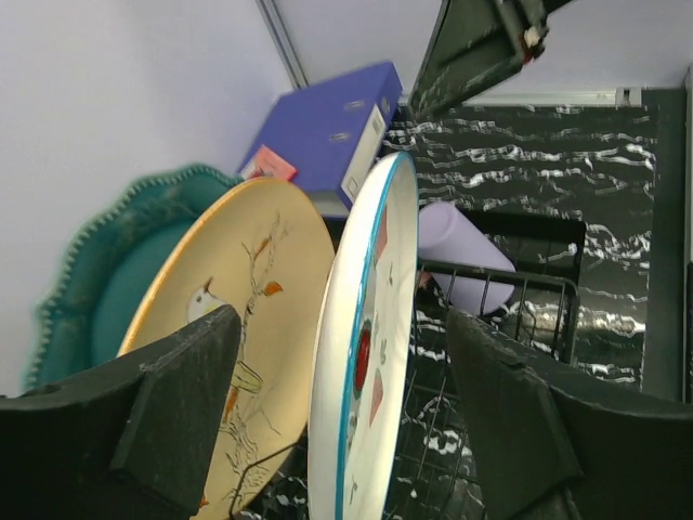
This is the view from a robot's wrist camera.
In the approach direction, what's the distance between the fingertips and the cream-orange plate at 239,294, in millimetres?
66 mm
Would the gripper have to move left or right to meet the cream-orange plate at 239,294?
left
